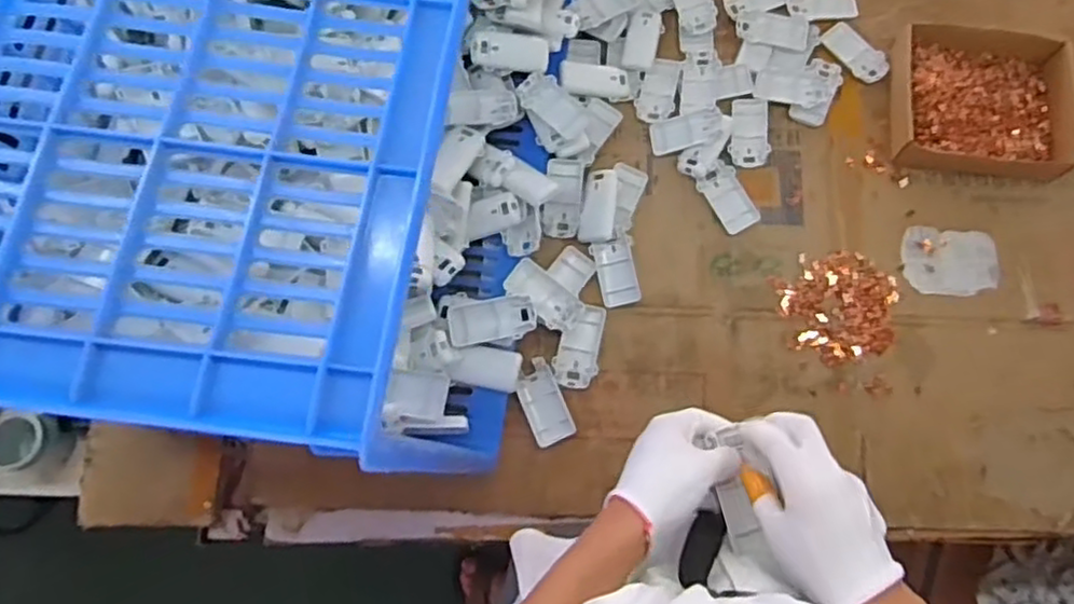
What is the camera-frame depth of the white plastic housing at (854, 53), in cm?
94.8
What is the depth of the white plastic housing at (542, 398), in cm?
81.1
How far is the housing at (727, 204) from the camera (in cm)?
88.8
